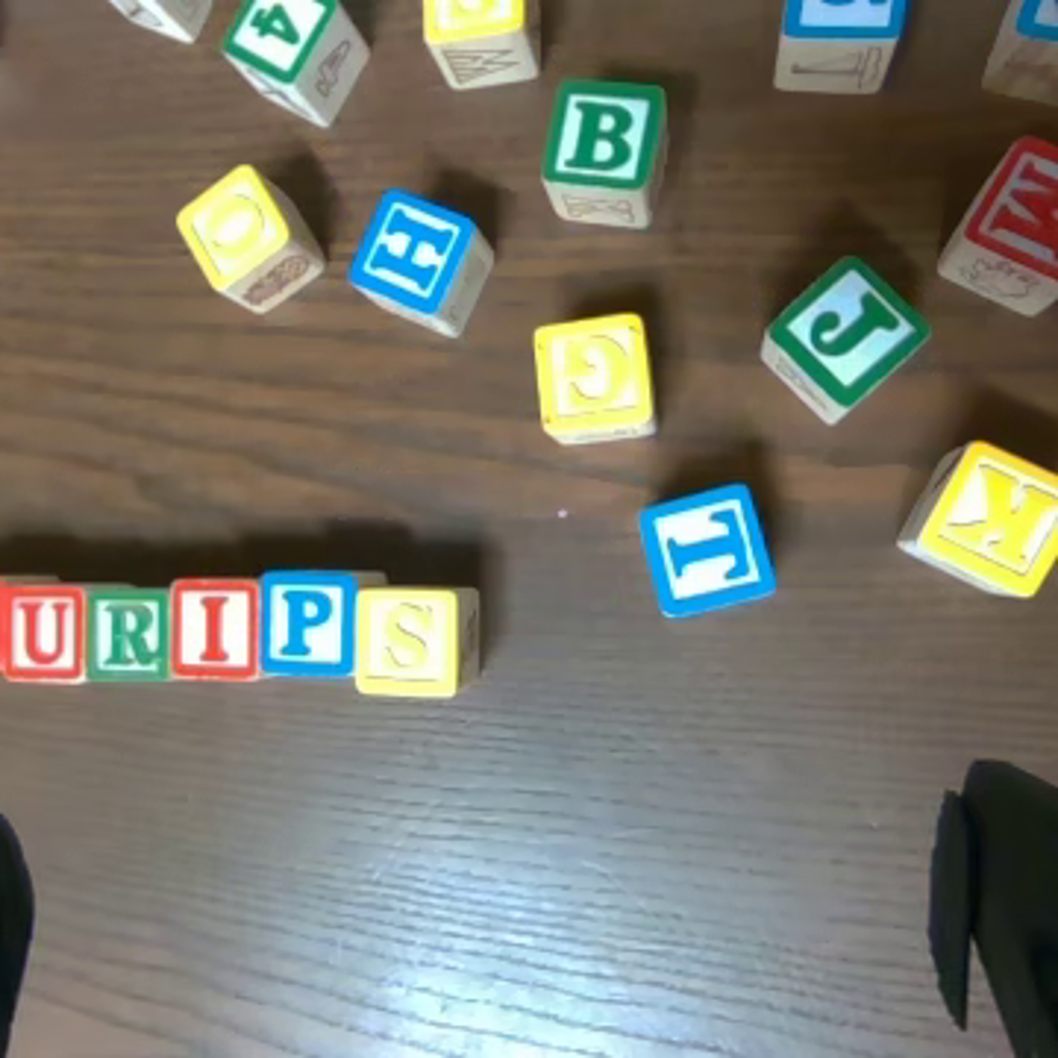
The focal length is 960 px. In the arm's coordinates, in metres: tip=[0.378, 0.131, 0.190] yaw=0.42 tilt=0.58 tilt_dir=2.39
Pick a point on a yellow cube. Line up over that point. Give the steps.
Yellow cube: pixel (994, 515)
Spot straight below the gripper: (626, 706)
Gap right in the image ≈ 0.093 m
Gap up in the image ≈ 0.052 m
Image right, in the arm's axes = (cos(yaw), sin(yaw)) = (cos(0.42), sin(0.42)) = (0.913, 0.408)
Image up, in the arm's axes = (-sin(yaw), cos(yaw)) = (-0.408, 0.913)
Move = gap right * image right + gap up * image up = 0.093 * (0.913, 0.408) + 0.052 * (-0.408, 0.913) = (0.064, 0.085) m
Target = tip + move = (0.378, 0.131) + (0.064, 0.085) = (0.442, 0.216) m
Distance to move = sqrt(0.064^2 + 0.085^2) = 0.106 m
Lined up already (within 0.02 m)? 0.106 >= 0.02, so no
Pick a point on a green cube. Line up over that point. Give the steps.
Green cube: pixel (844, 336)
Spot straight below the gripper: (626, 706)
Gap right in the image ≈ 0.059 m
Gap up in the image ≈ 0.098 m
Image right, in the arm's axes = (cos(yaw), sin(yaw)) = (cos(0.42), sin(0.42)) = (0.913, 0.408)
Image up, in the arm's axes = (-sin(yaw), cos(yaw)) = (-0.408, 0.913)
Move = gap right * image right + gap up * image up = 0.059 * (0.913, 0.408) + 0.098 * (-0.408, 0.913) = (0.014, 0.114) m
Target = tip + move = (0.378, 0.131) + (0.014, 0.114) = (0.392, 0.245) m
Distance to move = sqrt(0.014^2 + 0.114^2) = 0.115 m
Lined up already (within 0.02 m)? 0.115 >= 0.02, so no
